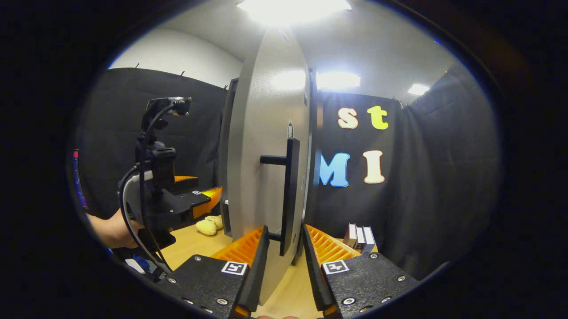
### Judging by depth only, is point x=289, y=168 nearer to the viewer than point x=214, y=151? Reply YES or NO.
YES

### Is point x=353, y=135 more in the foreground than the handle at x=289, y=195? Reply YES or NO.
NO

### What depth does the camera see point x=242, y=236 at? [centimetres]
Roughly 10.6 centimetres from the viewpoint.

